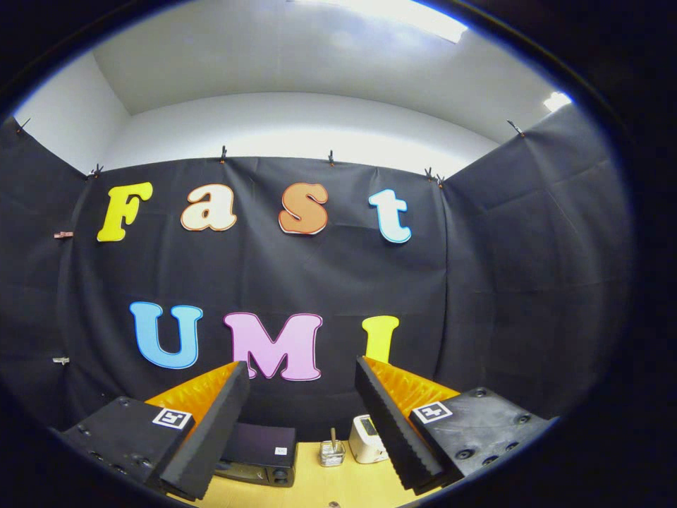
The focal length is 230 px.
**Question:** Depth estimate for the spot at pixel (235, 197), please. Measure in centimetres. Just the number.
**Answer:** 80.0

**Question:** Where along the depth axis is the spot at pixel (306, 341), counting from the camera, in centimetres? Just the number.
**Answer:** 73.1

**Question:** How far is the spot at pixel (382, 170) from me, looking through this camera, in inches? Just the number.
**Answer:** 40.3

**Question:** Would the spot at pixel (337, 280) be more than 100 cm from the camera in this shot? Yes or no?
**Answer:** No.

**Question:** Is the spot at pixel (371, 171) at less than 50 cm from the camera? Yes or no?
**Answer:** No.

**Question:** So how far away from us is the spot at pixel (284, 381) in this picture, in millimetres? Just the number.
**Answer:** 674

